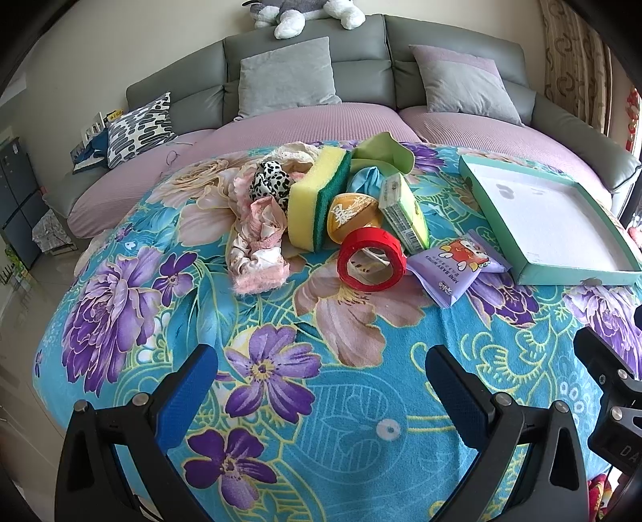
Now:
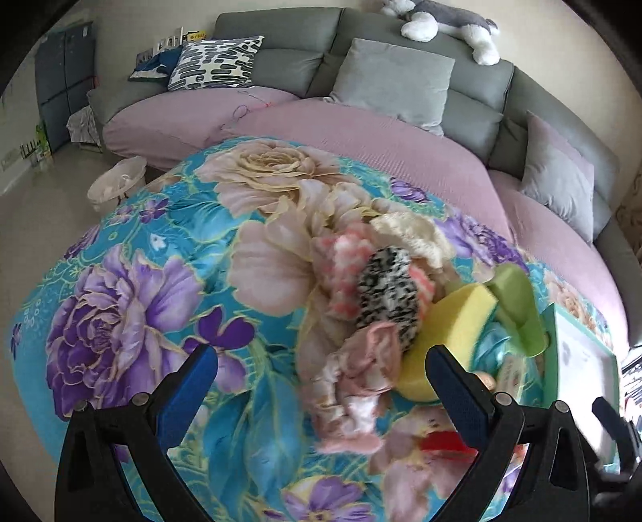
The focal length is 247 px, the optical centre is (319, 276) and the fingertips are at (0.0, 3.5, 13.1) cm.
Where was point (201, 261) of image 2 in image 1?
[160, 242]
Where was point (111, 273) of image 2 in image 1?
[103, 274]
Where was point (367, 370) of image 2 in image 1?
[261, 229]
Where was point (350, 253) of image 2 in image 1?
[244, 184]
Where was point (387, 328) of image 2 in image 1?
[267, 200]
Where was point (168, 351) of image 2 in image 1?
[143, 293]
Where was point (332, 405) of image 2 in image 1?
[240, 258]
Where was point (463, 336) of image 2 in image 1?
[317, 176]
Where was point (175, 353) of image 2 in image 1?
[148, 292]
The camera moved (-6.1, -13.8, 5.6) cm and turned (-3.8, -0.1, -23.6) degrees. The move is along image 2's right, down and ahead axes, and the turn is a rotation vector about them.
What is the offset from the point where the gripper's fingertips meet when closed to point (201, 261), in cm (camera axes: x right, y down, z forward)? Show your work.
Match in image 1: (160, 242)
Lens distortion: too large to triangulate
Depth ≈ 22.9 cm
Right of the camera ≈ -12.0 cm
Down from the camera ≈ -1.5 cm
From the fingertips = (right, down, depth) - fingertips = (-12.0, -1.5, 22.9) - (0.0, 3.5, 13.1) = (-12.0, -5.0, 9.8) cm
Would closing now pinch that exact spot? no
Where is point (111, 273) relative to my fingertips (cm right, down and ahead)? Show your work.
Match in image 1: (103, 274)
Lens distortion: too large to triangulate
Depth ≈ 19.0 cm
Right of the camera ≈ -21.8 cm
Down from the camera ≈ -0.3 cm
From the fingertips = (right, down, depth) - fingertips = (-21.8, -0.3, 19.0) - (0.0, 3.5, 13.1) = (-21.8, -3.8, 5.9) cm
Would closing now pinch that exact spot? no
